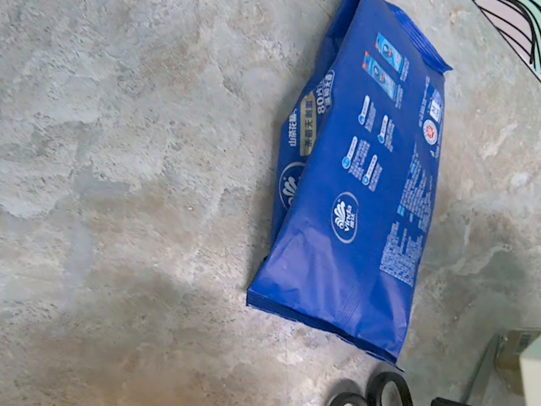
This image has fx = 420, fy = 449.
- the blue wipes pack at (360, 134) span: 21.3 cm
